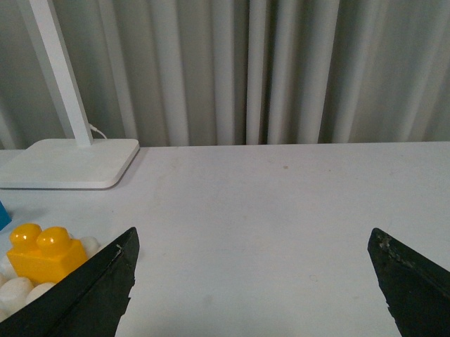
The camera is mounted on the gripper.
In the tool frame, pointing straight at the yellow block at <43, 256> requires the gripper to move down.
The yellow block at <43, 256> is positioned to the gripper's left.
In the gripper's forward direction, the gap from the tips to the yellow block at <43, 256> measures 99 millimetres.
